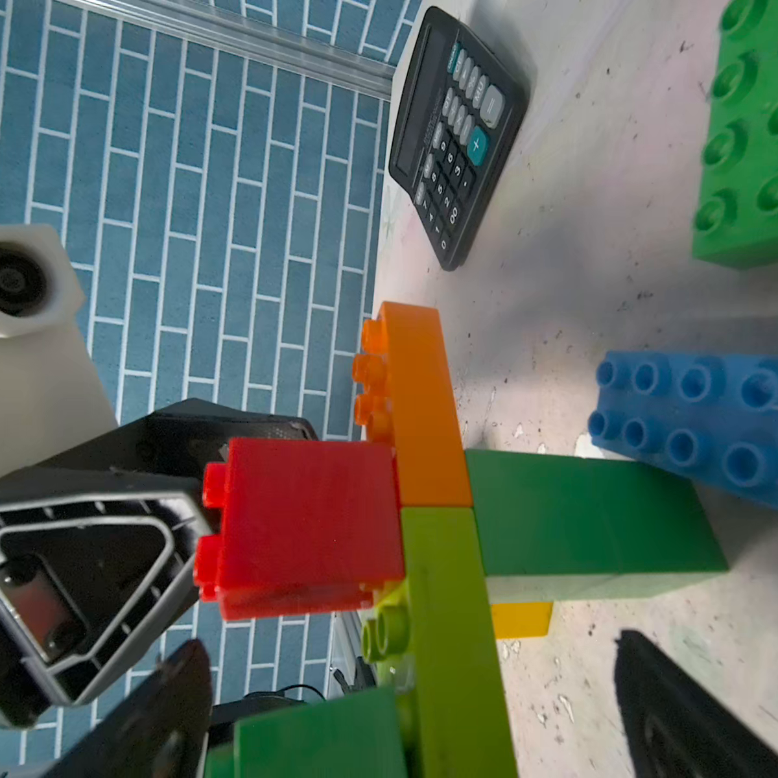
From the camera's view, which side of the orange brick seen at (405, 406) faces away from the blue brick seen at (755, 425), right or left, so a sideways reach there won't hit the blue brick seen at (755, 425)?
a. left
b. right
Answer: a
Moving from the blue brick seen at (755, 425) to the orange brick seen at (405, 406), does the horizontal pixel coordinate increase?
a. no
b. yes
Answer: a
